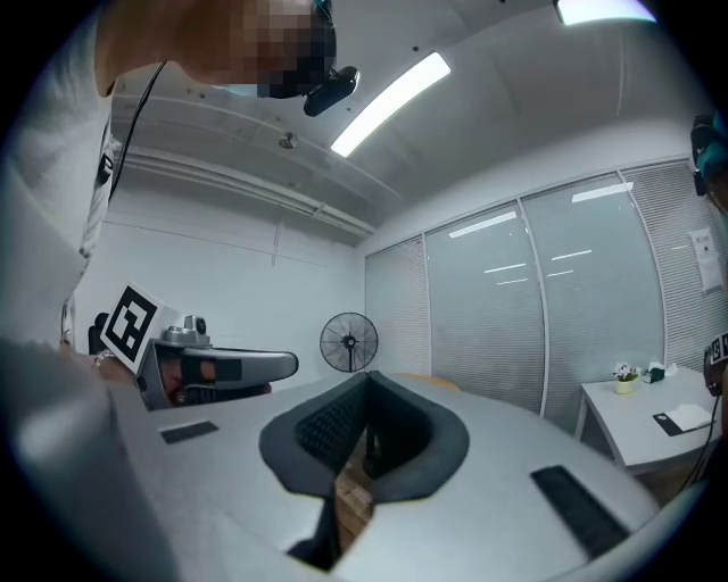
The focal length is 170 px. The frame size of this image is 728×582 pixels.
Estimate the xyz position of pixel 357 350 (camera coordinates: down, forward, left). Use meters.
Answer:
(0.838, 2.222, 0.127)

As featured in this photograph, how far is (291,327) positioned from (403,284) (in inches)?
59.90

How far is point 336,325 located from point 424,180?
90.74 inches

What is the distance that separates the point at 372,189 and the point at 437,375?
2928mm

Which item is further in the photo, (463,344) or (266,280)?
(266,280)

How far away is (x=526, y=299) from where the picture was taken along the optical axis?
1104 mm

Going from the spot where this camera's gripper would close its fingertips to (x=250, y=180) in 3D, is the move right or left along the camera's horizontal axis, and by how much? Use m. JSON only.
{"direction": "left", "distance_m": 1.226}

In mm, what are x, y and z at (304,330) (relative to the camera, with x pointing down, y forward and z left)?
(555, 2158, 828)

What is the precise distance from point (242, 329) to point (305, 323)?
2.551 feet

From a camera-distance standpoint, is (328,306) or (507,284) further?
(328,306)

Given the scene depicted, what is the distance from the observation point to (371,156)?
2.161 meters

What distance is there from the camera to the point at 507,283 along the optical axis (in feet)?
4.066

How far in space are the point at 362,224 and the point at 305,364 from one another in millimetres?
2124

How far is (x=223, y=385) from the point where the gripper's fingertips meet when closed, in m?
0.118

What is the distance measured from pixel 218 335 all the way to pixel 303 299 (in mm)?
1115

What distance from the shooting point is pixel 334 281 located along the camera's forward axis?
2.596 metres

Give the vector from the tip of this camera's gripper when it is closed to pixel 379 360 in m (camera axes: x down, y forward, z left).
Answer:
(0.937, 2.123, -0.171)

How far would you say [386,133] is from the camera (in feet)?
5.777

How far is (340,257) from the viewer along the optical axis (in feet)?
9.042

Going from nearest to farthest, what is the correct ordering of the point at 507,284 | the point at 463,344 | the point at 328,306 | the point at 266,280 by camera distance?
the point at 507,284 < the point at 463,344 < the point at 266,280 < the point at 328,306

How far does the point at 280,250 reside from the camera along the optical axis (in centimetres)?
215.6

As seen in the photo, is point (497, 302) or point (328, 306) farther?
point (328, 306)

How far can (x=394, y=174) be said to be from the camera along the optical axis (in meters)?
2.498

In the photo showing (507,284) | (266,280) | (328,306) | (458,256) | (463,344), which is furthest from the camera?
(328,306)

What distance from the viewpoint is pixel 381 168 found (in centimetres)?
237.9

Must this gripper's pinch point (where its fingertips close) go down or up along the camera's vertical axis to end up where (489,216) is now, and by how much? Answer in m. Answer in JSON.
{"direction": "up", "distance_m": 0.756}

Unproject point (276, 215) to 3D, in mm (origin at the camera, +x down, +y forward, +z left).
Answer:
(-1039, 2187, 1287)
